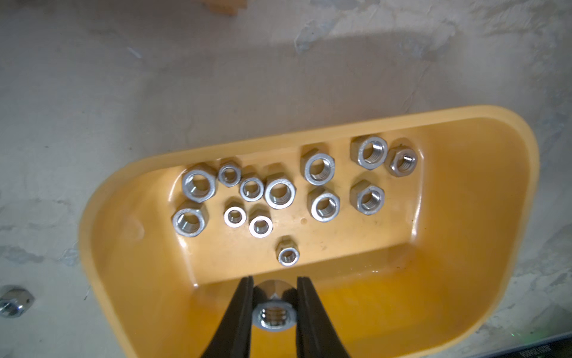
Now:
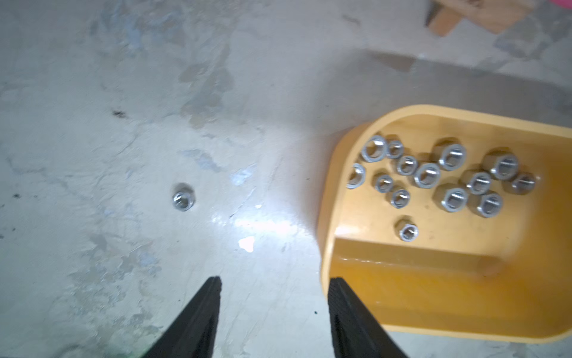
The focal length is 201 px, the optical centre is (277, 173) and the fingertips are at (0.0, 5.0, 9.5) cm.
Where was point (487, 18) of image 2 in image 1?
out of view
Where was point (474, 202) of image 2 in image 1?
[353, 200]
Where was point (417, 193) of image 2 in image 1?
[282, 211]
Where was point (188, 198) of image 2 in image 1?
[15, 302]
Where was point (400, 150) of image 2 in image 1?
[237, 175]
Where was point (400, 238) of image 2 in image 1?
[281, 264]
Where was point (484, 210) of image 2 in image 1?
[364, 208]
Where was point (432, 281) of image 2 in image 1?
[337, 293]
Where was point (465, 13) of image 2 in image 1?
out of view
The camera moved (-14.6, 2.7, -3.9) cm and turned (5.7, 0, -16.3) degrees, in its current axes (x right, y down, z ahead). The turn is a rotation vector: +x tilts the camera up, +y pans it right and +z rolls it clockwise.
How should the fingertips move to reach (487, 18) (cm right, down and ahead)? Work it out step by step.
Match in image 1: out of view, so can't triangulate
Depth by eye ~ 13.0 cm
Right of the camera ~ 13.8 cm
Down from the camera ~ -9.4 cm
Offset = (right, down, depth) - fingertips = (13.8, -9.4, 13.0) - (0.0, 5.0, 9.5) = (13.8, -14.4, 3.5) cm
If I closed now, would that point be between the fingertips? no
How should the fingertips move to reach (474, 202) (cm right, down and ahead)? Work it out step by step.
Match in image 1: (353, 200)
Lens distortion: small
Without the rotation = (353, 200) rotated by (-5.7, 0, 16.3) degrees = (341, 241)
Shift in x = 341 - 474 = -133 px
Pixels from centre = 341 - 277 = 64 px
Depth = (focal length * move right - pixels from centre * move ahead) / shift = (201 * (-14.6) - 64 * (-3.9)) / (-133) = (-2934.6 - (-249.6)) / (-133) = -2685 / (-133) = 20.2 cm
Right of the camera ~ 20.1 cm
Down from the camera ~ 2.7 cm
Offset = (right, down, depth) - fingertips = (20.1, 2.7, 20.2) - (0.0, 5.0, 9.5) = (20.1, -2.3, 10.7) cm
If I closed now, would that point be between the fingertips? no
